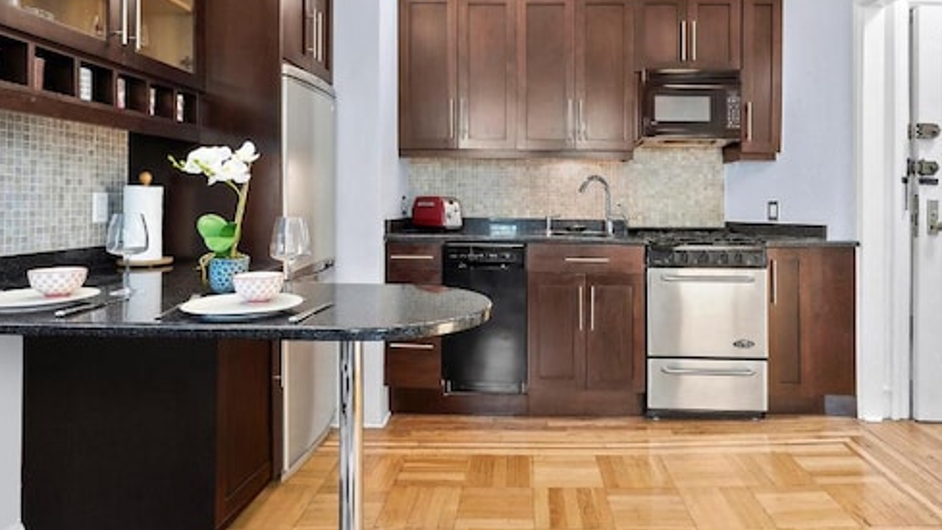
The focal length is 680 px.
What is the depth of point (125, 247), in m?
1.740
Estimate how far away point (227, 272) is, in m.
1.740
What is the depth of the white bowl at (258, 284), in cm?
150.8
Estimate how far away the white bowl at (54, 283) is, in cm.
153.0
